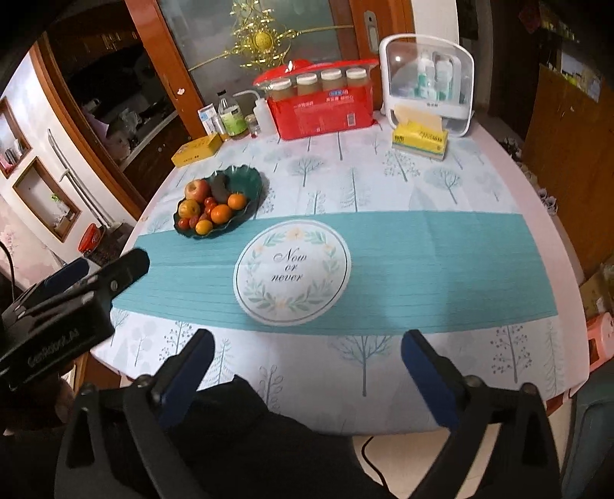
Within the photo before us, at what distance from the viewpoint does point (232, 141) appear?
28.98 inches

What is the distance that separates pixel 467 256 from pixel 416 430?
0.28 meters

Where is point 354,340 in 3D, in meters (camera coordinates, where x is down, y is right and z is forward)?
(0.105, 0.065, 0.306)

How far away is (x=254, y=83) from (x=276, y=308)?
570mm

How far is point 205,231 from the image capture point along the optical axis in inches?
17.59

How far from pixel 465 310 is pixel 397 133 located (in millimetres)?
434

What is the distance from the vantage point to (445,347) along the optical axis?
26.9cm

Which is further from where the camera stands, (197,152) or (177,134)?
(177,134)

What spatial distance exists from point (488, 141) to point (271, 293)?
75.1 centimetres

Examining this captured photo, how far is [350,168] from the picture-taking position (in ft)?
1.65

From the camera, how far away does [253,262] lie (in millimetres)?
414

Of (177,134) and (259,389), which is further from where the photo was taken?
(177,134)

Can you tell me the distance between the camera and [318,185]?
0.49 meters

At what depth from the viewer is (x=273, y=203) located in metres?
0.49

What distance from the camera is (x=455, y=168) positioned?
44.3cm

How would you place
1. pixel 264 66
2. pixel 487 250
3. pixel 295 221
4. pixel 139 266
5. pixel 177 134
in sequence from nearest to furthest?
pixel 139 266
pixel 487 250
pixel 295 221
pixel 264 66
pixel 177 134

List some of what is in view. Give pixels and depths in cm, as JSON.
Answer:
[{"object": "green fruit plate", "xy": [251, 180], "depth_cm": 52.9}]

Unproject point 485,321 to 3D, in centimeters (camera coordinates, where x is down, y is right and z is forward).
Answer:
(8.5, 26.5, 26.8)
